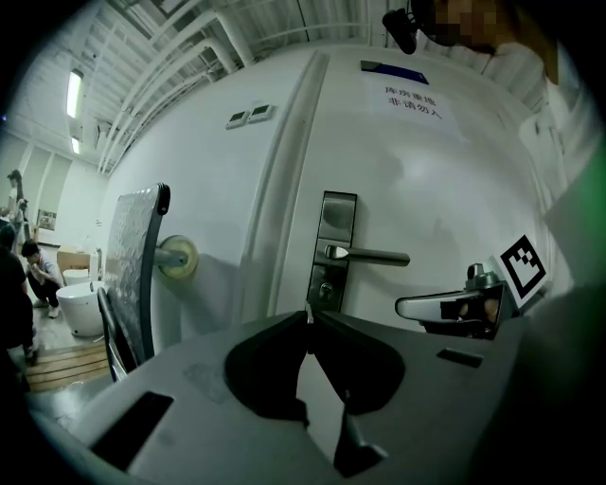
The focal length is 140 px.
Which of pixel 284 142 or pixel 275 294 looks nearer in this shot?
pixel 275 294

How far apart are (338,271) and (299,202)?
0.16 m

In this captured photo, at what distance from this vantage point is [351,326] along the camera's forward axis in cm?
7.3

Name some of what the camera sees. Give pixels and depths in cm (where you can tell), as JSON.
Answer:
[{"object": "keyhole", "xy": [326, 292], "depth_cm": 25.7}, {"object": "key", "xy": [308, 310]}, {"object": "handle", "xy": [370, 255], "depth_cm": 20.1}]

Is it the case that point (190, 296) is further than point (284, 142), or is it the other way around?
point (190, 296)

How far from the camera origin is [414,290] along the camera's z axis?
0.23m

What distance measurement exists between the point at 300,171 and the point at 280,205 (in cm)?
9.1

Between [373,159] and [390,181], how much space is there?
64 mm

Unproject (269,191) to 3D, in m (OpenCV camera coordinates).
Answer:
(-0.085, -0.120, 0.327)

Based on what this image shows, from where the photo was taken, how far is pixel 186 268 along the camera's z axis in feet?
1.10

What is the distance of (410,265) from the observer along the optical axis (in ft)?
0.79

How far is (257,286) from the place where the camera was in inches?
11.91

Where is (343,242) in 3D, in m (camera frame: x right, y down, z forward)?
(0.072, 0.000, 0.264)

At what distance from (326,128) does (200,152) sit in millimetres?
512

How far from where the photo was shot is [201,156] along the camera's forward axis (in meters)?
0.45

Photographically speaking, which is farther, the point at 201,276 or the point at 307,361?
the point at 201,276

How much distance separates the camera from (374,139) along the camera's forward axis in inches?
11.16

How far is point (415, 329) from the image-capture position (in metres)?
0.22
